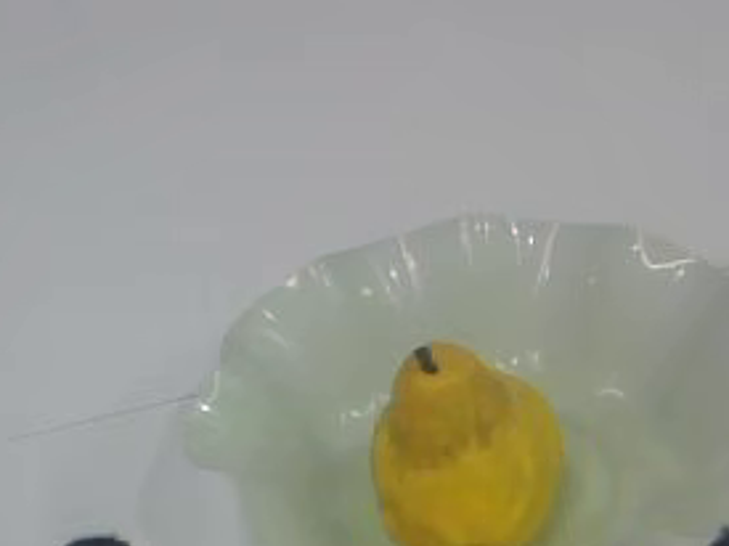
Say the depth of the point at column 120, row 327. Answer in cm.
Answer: 62.6
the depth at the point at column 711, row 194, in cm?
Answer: 65.8
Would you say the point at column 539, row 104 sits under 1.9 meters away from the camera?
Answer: yes
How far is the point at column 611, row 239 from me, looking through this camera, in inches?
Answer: 21.2
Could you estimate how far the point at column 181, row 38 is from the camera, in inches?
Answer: 36.1
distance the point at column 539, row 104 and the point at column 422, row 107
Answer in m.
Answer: 0.070
